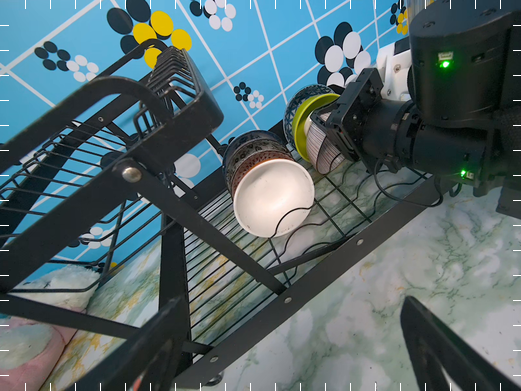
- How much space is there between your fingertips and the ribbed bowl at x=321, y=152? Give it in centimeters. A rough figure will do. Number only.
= 24
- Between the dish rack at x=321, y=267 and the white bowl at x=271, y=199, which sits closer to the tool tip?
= dish rack
